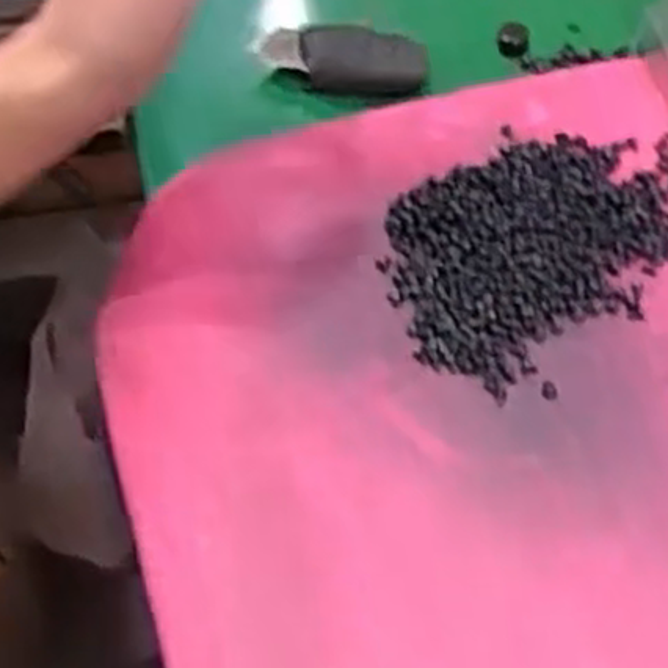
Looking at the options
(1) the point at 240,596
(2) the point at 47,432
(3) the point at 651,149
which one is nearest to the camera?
(1) the point at 240,596

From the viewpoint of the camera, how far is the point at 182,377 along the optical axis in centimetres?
44.9

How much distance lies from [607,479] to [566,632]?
2.32 inches

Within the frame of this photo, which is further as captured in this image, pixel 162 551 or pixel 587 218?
pixel 587 218

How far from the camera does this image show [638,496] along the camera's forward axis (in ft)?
1.375

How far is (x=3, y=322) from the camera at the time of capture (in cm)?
128.6

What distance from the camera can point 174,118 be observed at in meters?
0.516

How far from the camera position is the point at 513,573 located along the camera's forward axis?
404 millimetres

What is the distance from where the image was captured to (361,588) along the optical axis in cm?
40.1

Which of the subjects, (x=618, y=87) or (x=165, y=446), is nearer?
(x=165, y=446)

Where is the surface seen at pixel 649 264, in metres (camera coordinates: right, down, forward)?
(0.121, -0.027, 0.469)

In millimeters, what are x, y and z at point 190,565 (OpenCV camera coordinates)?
(-46, 75, 409)

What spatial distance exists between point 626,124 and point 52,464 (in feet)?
2.208

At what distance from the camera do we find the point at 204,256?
47.6 cm

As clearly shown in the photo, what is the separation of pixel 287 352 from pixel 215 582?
89mm

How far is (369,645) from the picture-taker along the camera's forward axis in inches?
15.33

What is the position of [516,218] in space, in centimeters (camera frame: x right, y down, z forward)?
(7.0, -4.4, 47.0)

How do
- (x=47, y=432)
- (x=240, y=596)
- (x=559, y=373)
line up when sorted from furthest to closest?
(x=47, y=432) → (x=559, y=373) → (x=240, y=596)

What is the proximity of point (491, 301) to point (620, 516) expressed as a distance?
0.298 ft

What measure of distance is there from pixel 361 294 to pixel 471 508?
94 millimetres

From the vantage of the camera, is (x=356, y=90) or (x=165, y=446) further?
(x=356, y=90)

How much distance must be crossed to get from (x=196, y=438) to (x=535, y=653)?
13.5 cm

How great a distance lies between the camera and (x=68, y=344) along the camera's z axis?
98.8 cm
